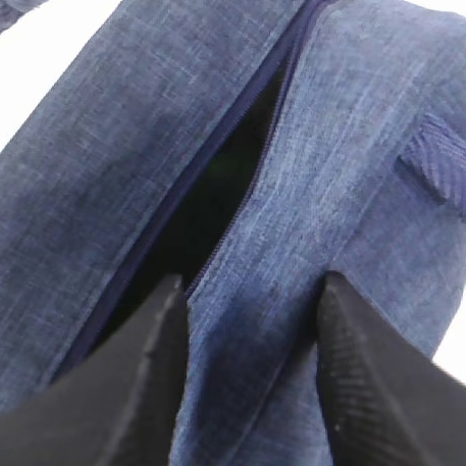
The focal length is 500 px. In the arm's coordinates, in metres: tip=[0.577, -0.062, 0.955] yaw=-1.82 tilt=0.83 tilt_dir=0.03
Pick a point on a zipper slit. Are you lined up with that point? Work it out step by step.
Zipper slit: pixel (310, 16)
Where the gripper would land if it went straight down: (248, 307)
Gap right in the image ≈ 0.021 m
Gap up in the image ≈ 0.072 m
Image right, in the arm's axes = (cos(yaw), sin(yaw)) = (cos(-1.82), sin(-1.82)) = (-0.247, -0.969)
Image up, in the arm's axes = (-sin(yaw), cos(yaw)) = (0.969, -0.247)
Move = gap right × image right + gap up × image up = 0.021 × (-0.247, -0.969) + 0.072 × (0.969, -0.247) = (0.065, -0.038) m
New position = tip + move = (0.577, -0.062) + (0.065, -0.038) = (0.642, -0.100) m
Length of the move = √(0.065² + (-0.038)²) = 0.075 m
Lined up (within 0.02 m)? 0.075 ≥ 0.02, so no
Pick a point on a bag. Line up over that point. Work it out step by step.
Bag: pixel (358, 83)
Where the gripper would land if it went straight down: (248, 307)
Gap right in the image ≈ 0.032 m
Gap up in the image ≈ 0.049 m
Image right, in the arm's axes = (cos(yaw), sin(yaw)) = (cos(-1.82), sin(-1.82)) = (-0.247, -0.969)
Image up, in the arm's axes = (-sin(yaw), cos(yaw)) = (0.969, -0.247)
Move = gap right × image right + gap up × image up = 0.032 × (-0.247, -0.969) + 0.049 × (0.969, -0.247) = (0.040, -0.043) m
New position = tip + move = (0.577, -0.062) + (0.040, -0.043) = (0.617, -0.105) m
Length of the move = √(0.040² + (-0.043)²) = 0.059 m
Lined up before the move (within 0.02 m)? 0.059 ≥ 0.02, so no
